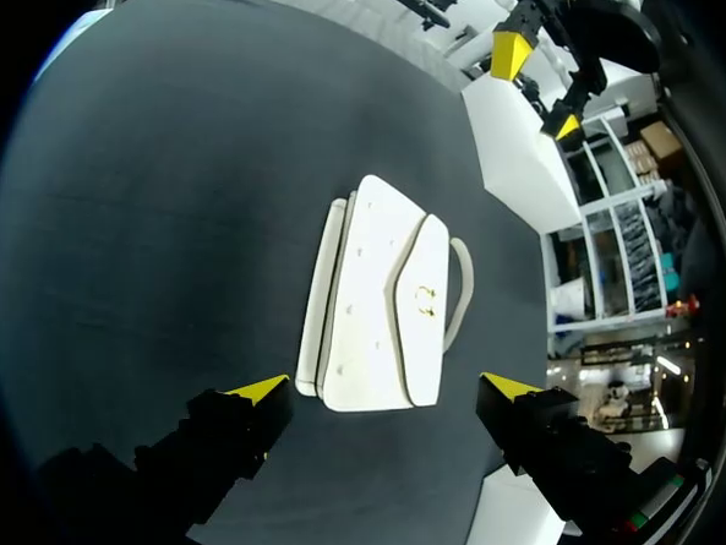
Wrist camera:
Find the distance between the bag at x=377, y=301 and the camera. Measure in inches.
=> About 8.1 in from the camera.
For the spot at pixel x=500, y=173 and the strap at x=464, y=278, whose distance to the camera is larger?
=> the spot at pixel x=500, y=173
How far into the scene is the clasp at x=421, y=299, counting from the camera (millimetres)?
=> 233 mm.
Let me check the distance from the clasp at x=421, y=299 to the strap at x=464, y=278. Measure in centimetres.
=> Just about 16.5 cm.
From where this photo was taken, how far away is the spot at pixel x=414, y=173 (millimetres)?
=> Close to 360 mm.
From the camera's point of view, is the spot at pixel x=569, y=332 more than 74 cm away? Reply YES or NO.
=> YES.
